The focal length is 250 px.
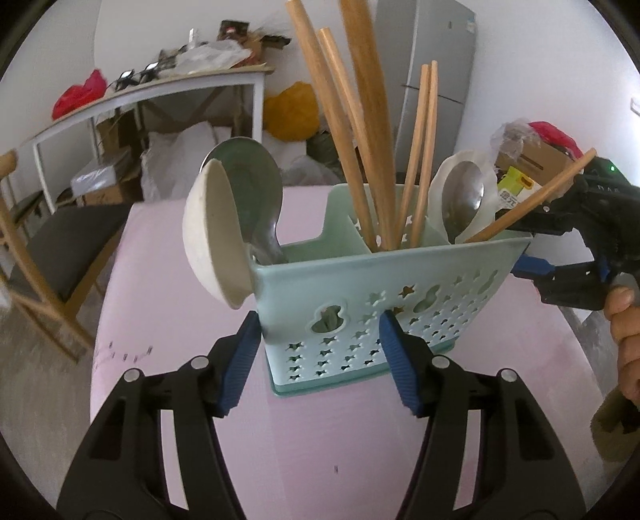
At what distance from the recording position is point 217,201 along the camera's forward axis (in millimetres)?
81

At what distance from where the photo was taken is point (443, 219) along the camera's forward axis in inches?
6.24

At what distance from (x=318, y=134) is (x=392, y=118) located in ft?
1.863

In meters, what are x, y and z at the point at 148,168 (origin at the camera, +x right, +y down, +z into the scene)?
(-0.872, -0.434, 0.955)

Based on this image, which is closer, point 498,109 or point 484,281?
point 484,281

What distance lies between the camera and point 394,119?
1.550 metres

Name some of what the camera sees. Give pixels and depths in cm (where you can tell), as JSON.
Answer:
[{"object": "yellow bag", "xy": [292, 112], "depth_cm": 140.4}, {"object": "steel ladle", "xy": [252, 188], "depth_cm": 12.4}, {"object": "grey fridge", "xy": [455, 72], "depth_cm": 125.5}, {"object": "wooden chair", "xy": [44, 256]}, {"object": "white shelf table", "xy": [160, 92], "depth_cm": 55.0}, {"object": "pink table", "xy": [312, 440], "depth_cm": 14.8}]

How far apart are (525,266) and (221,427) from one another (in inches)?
10.68

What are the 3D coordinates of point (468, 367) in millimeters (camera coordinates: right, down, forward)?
(152, 117, 202)

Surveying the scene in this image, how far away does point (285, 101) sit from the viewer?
1.370 meters

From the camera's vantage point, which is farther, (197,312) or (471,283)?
(197,312)

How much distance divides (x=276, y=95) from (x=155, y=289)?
159.2 centimetres

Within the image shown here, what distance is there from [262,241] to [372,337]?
0.083m

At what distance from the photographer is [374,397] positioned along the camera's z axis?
180mm

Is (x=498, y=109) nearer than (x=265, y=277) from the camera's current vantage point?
No

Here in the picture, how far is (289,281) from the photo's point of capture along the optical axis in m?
0.086

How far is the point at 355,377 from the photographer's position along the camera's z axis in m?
0.166

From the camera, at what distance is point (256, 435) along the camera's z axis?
14.6 cm
